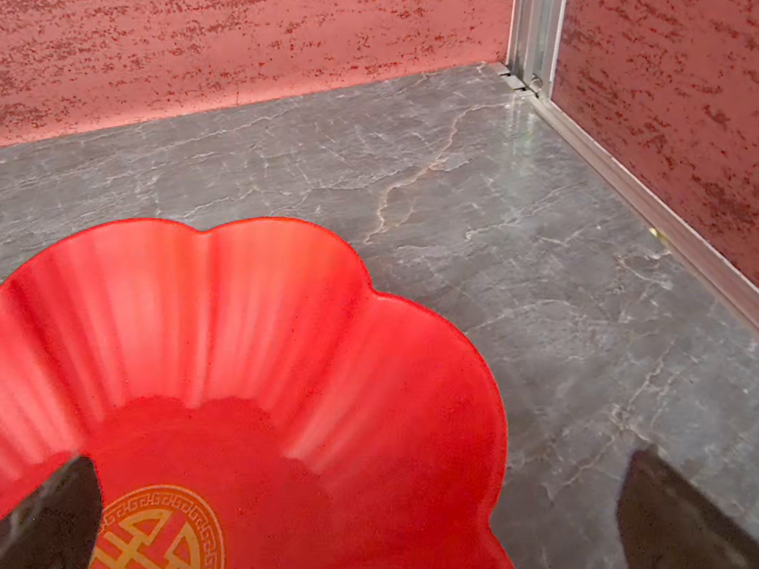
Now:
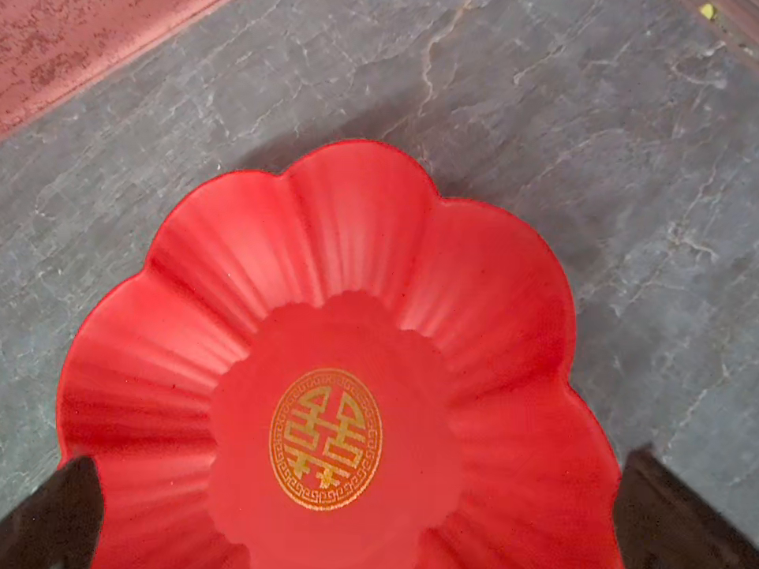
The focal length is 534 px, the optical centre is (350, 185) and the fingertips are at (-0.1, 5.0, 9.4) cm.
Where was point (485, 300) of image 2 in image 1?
[399, 427]
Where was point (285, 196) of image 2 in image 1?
[199, 258]
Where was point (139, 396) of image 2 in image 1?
out of view
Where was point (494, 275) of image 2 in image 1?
[416, 395]
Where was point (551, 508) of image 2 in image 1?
out of view
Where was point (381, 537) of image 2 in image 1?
out of view
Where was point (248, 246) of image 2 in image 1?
[135, 309]
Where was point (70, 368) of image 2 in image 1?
out of view
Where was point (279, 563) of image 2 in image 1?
out of view
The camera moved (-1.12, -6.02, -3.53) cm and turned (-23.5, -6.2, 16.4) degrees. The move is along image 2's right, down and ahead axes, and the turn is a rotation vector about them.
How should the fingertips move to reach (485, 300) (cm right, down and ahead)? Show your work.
Same point in image 1: (399, 427)
Lens distortion: small
Without the rotation = (399, 427) rotated by (23.5, 6.2, -16.4) degrees = (484, 168)
Shift in y = 168 - 300 = -132 px
Pixels from centre = 168 - 185 = -17 px
Depth = (focal length × move down - pixels from centre × move ahead) / shift = (534 × (-6.02) - (-17) × (-3.53)) / (-132) = (-3214.68 - 60.01) / (-132) = -3274.69 / (-132) = 24.8 cm
Right of the camera ≈ 6.3 cm
Down from the camera ≈ 5.0 cm
From the fingertips = (right, down, depth) - fingertips = (6.3, 5.0, 24.8) - (-0.1, 5.0, 9.4) = (6.4, 0.0, 15.4) cm
Between the fingers? no
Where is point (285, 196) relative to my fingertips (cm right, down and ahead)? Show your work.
Same point in image 1: (199, 258)
Lens distortion: small
Without the rotation = (199, 258) rotated by (23.5, 6.2, -16.4) degrees = (253, 71)
Shift in y = 71 - 196 = -125 px
Pixels from centre = 71 - 185 = -114 px
Depth = (focal length × move down - pixels from centre × move ahead) / shift = (534 × (-6.02) - (-114) × (-3.53)) / (-125) = (-3214.68 - 402.42) / (-125) = -3617.1 / (-125) = 28.9 cm
Right of the camera = (x - centre x) × depth / focal length = (285 - 350) × 28.9 / 534 = -3.5 cm
Down from the camera = (y - centre y) × depth / focal length = (196 - 185) × 28.9 / 534 = 0.6 cm
From the fingertips = (right, down, depth) - fingertips = (-3.5, 0.6, 28.9) - (-0.1, 5.0, 9.4) = (-3.4, -4.4, 19.5) cm
Between the fingers? no
